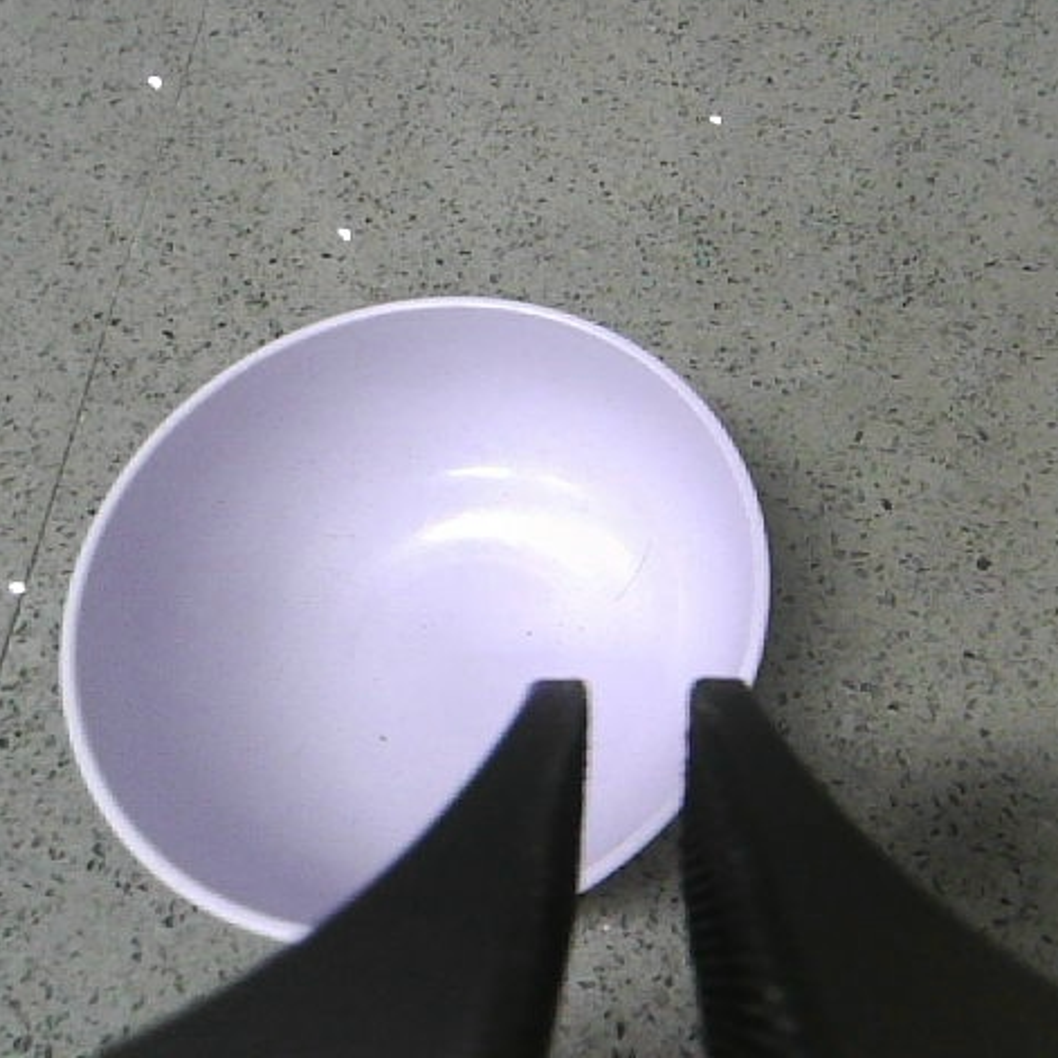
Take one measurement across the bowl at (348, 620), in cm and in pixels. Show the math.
Physical span ≈ 13.1 cm
Endpoints: (62, 671), (765, 547)
Span in the image = √((765 - 62)² + (671 - 547)²) = 714 px
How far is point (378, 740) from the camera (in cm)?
24.4
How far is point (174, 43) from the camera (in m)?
0.384
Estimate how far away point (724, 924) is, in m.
0.089
